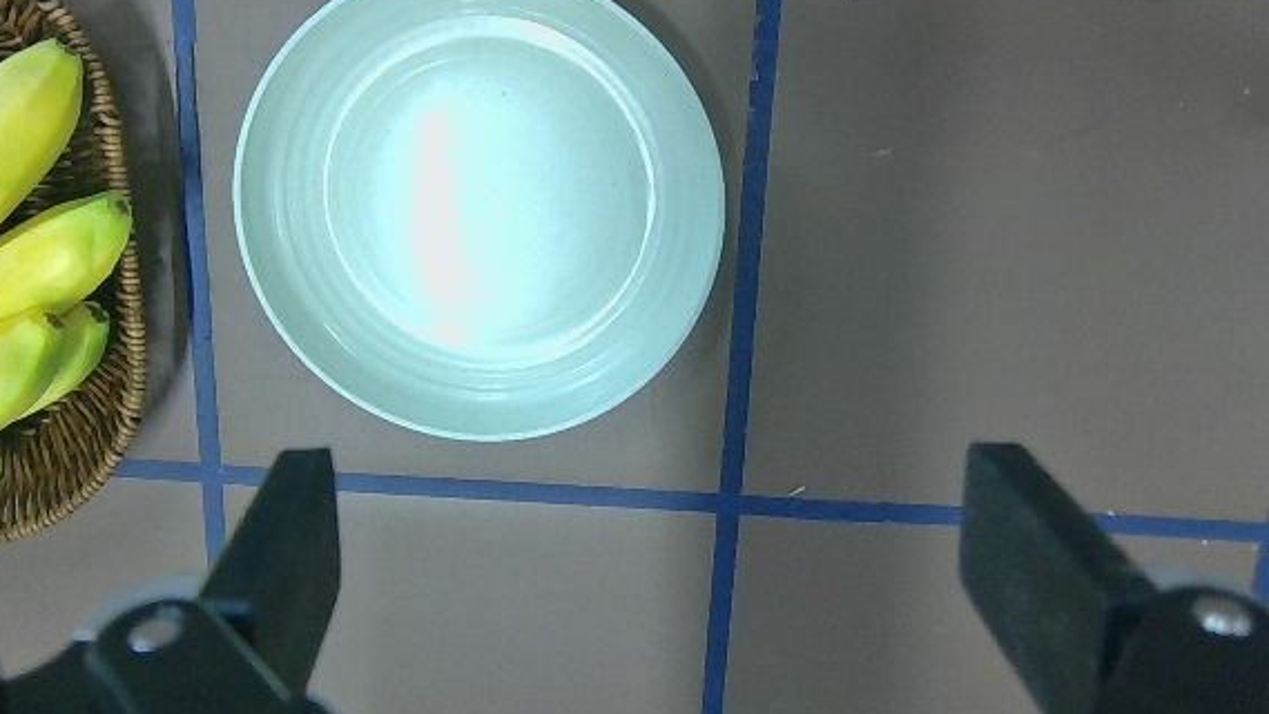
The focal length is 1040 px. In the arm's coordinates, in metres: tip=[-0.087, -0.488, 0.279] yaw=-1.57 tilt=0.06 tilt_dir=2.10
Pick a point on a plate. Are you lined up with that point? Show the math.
Plate: pixel (478, 179)
Going straight down, the gripper lands at: (648, 156)
Error right in the image ≈ -0.070 m
Error up in the image ≈ -0.010 m
Image right, in the arm's axes = (cos(yaw), sin(yaw)) = (cos(-1.57), sin(-1.57)) = (0.001, -1.000)
Image up, in the arm's axes = (-sin(yaw), cos(yaw)) = (1.000, 0.001)
Move = error right * image right + error up * image up = -0.070 * (0.001, -1.000) + (-0.010) * (1.000, 0.001) = (-0.010, 0.070) m
New position = tip + move = (-0.087, -0.488) + (-0.010, 0.070) = (-0.097, -0.418) m
Length of the move = sqrt((-0.010)^2 + 0.070^2) = 0.071 m
Lined up (within 0.02 m)? 0.071 >= 0.02, so no
